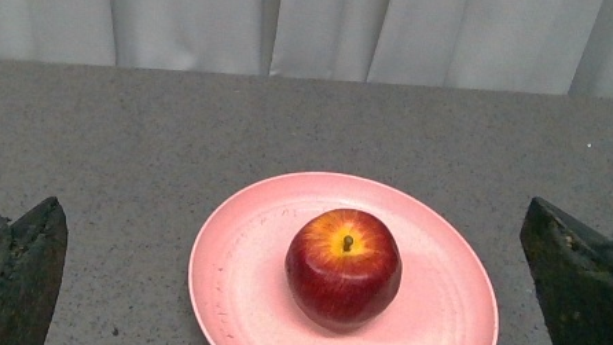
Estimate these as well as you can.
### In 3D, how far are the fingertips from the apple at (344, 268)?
27.9 cm

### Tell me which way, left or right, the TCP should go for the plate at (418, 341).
Right

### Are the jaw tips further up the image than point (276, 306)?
Yes

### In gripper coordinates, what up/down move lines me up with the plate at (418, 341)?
Down by 27.0 cm

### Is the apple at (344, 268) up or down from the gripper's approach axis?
Down

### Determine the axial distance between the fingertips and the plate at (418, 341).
18.0 cm

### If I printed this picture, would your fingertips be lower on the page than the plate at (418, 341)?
No

